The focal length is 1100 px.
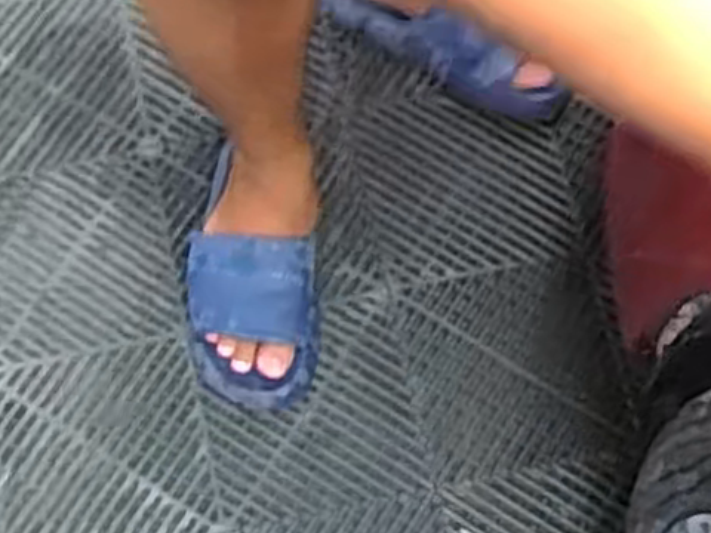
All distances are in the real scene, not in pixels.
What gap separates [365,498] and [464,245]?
26.8cm

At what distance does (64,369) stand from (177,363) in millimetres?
110

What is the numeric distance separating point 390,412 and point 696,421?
0.41 m

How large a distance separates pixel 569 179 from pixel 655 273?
38.1 centimetres

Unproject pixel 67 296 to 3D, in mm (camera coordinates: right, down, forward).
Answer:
(-285, 31, 1082)

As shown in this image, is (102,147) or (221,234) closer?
(221,234)

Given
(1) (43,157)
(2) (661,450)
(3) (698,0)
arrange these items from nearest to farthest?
1. (3) (698,0)
2. (2) (661,450)
3. (1) (43,157)

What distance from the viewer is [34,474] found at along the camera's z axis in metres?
1.02

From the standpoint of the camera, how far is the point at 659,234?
29.44 inches

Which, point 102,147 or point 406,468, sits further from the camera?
point 102,147

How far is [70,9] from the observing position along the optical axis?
119.7 centimetres

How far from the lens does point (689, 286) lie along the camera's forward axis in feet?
2.43

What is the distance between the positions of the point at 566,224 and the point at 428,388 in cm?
21.7

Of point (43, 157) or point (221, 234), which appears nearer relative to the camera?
point (221, 234)

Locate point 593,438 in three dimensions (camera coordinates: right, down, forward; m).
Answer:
(0.223, 0.163, 1.035)

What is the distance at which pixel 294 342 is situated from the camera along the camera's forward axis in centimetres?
101.8

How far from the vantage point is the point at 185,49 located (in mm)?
786

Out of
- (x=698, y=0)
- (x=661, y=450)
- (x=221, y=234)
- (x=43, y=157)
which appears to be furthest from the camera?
(x=43, y=157)

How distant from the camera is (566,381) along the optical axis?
3.474 ft

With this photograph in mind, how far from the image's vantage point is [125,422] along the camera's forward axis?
1040mm

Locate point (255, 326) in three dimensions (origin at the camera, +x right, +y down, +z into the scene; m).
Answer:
(-0.092, 0.056, 1.004)

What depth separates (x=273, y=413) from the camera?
103.5cm

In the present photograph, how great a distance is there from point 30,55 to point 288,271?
15.63 inches
